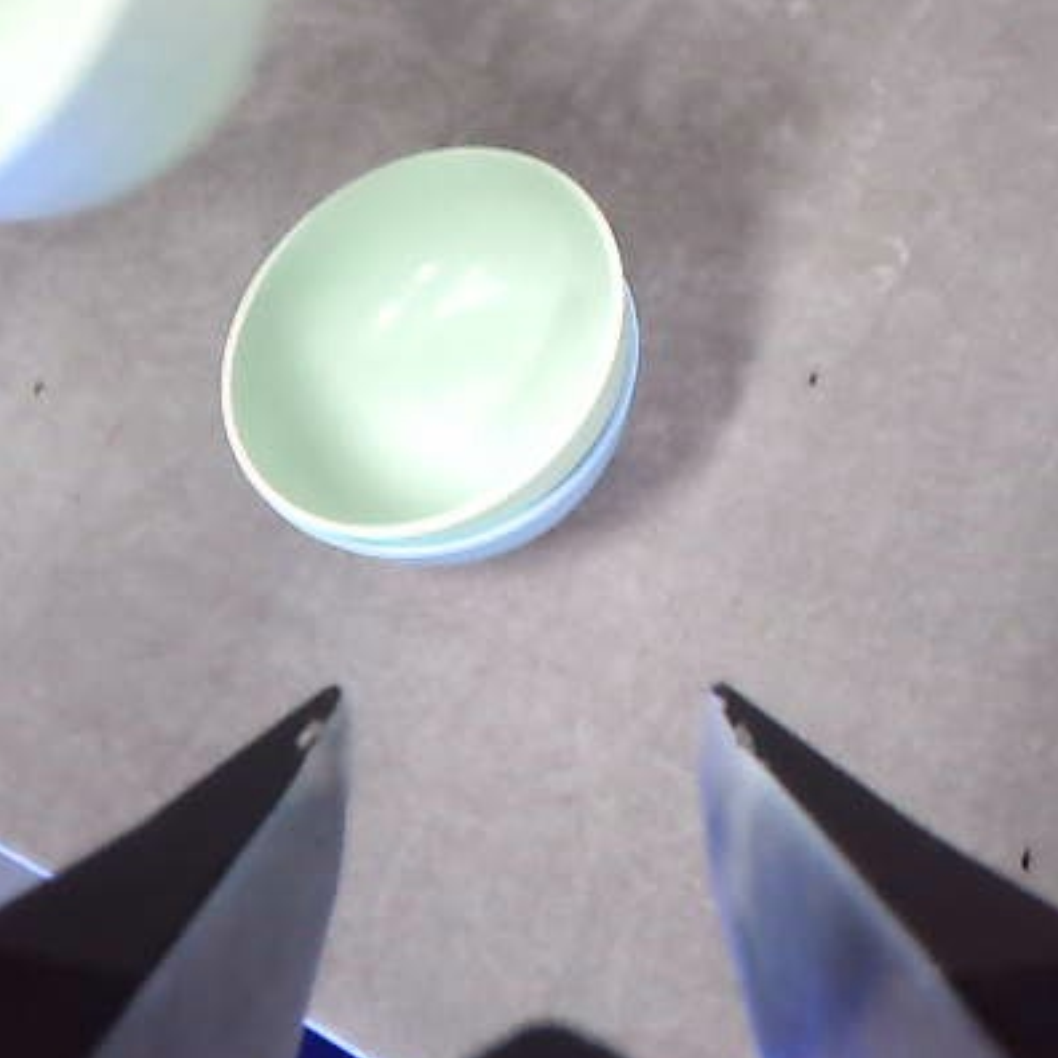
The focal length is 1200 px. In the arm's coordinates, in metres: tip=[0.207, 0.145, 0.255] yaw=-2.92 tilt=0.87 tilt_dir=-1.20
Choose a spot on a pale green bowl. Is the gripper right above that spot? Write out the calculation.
Pale green bowl: at (428, 340)
Where the gripper would land: (672, 970)
Gap right in the picture ≈ -0.075 m
Gap up in the picture ≈ 0.211 m
Picture right, in the arm's axes = (cos(yaw), sin(yaw)) = (cos(-2.92), sin(-2.92)) = (-0.976, -0.220)
Picture up, in the arm's axes = (-sin(yaw), cos(yaw)) = (0.220, -0.976)
Move = gap right × picture right + gap up × picture up = -0.075 × (-0.976, -0.220) + 0.211 × (0.220, -0.976) = (0.120, -0.189) m
Target = tip + move = (0.207, 0.145) + (0.120, -0.189) = (0.327, -0.044) m
Length of the move = √(0.120² + (-0.189)²) = 0.224 m
Lined up (within 0.02 m)? 0.224 ≥ 0.02, so no
